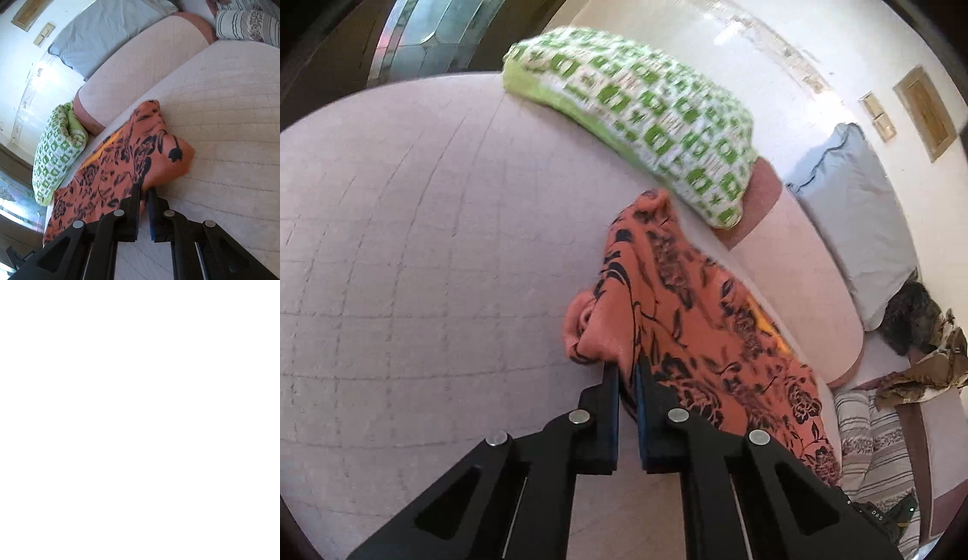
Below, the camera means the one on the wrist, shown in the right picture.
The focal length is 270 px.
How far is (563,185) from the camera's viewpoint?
0.272 m

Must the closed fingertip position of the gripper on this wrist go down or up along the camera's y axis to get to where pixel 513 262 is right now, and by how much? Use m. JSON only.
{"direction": "up", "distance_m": 0.060}

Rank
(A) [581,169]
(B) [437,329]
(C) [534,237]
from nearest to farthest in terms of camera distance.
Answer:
(B) [437,329]
(C) [534,237]
(A) [581,169]

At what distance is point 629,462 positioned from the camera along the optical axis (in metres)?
0.156

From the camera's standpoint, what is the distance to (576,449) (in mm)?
68

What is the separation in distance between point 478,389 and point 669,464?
10.8cm

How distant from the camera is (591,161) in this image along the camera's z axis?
0.341m

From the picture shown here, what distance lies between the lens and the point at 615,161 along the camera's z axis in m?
0.389

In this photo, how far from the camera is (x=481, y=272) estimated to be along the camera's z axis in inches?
6.30

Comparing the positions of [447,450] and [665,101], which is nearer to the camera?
[447,450]

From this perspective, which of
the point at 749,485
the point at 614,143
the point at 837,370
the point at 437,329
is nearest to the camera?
the point at 749,485

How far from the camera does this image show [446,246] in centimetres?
14.9

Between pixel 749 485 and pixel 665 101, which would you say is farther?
pixel 665 101

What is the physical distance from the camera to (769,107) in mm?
567

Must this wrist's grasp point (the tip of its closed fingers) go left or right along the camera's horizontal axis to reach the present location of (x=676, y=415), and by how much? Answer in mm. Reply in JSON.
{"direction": "right", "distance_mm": 18}

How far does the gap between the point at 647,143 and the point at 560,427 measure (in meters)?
0.402

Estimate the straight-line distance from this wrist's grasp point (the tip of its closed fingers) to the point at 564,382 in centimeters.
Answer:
5.2

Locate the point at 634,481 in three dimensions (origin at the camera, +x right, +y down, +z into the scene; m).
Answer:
(0.009, 0.126, 0.150)

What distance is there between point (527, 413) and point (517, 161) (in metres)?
0.248

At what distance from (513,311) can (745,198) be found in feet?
1.834

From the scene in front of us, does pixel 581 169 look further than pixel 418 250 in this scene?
Yes

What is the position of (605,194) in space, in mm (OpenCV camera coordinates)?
(-21, -127, 313)

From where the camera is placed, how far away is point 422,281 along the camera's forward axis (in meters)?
0.127

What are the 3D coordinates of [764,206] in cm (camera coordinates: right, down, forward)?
(32.8, -21.1, 52.3)

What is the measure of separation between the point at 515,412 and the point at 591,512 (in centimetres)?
7.8

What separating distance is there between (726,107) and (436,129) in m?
0.478

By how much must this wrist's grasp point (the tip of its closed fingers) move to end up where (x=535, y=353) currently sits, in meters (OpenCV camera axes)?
(-0.054, 0.001, 0.027)
